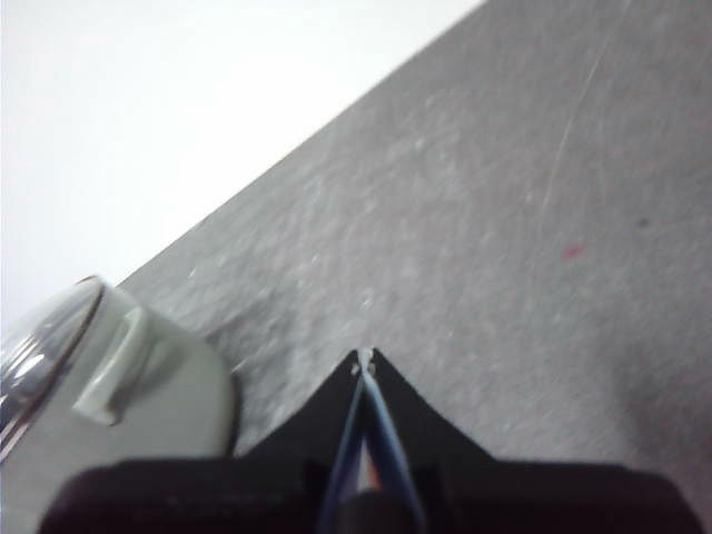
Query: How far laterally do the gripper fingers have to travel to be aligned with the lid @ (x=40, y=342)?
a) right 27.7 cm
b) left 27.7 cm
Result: b
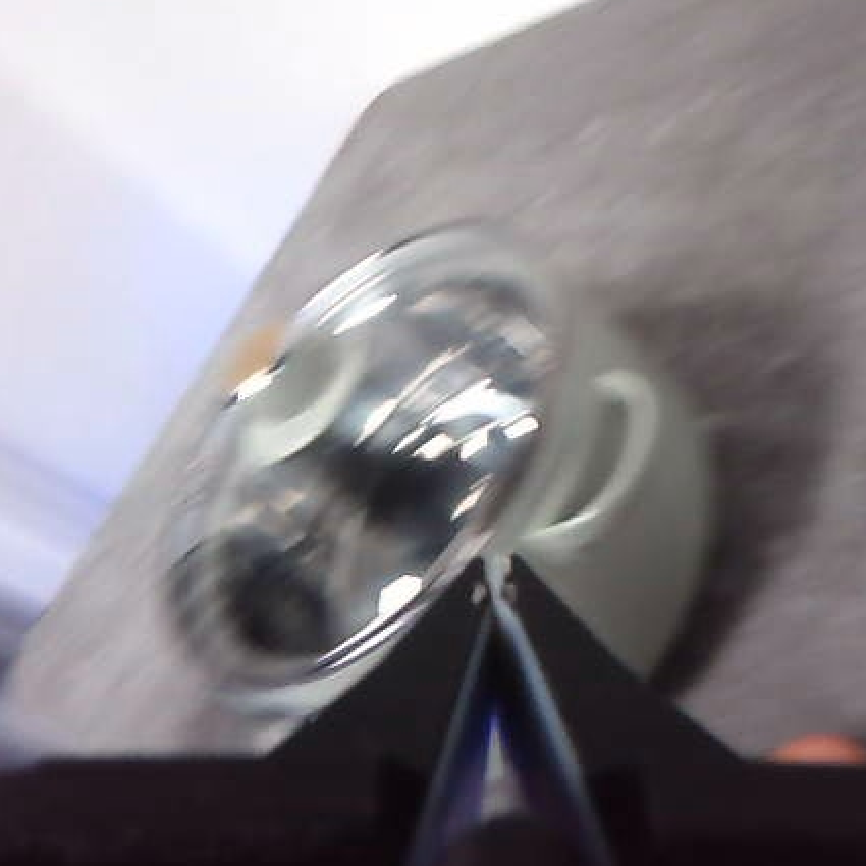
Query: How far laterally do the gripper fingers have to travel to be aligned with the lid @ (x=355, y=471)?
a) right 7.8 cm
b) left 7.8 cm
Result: b
